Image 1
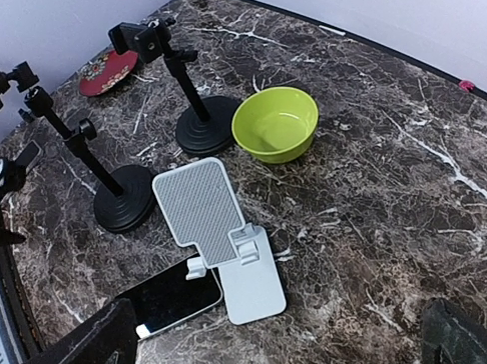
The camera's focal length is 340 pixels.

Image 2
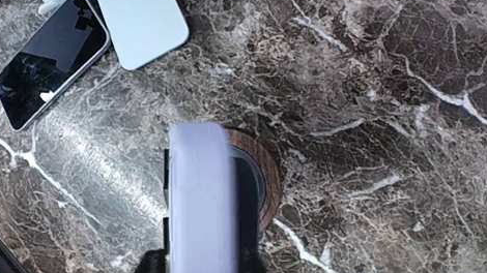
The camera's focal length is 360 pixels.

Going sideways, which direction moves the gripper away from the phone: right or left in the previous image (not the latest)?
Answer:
right
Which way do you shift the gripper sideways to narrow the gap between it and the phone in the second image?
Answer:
left
